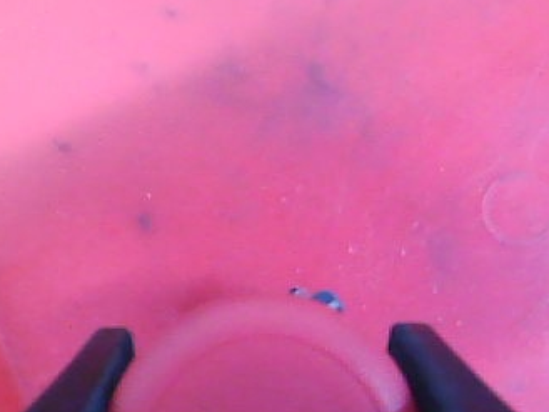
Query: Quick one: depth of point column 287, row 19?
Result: The depth is 20.1 cm.
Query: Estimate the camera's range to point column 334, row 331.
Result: Estimated at 10.1 cm.
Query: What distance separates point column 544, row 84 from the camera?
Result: It's 19.8 cm away.
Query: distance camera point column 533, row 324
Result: Point column 533, row 324 sits about 19.0 cm away.
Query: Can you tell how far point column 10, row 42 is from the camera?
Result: 20.0 cm.
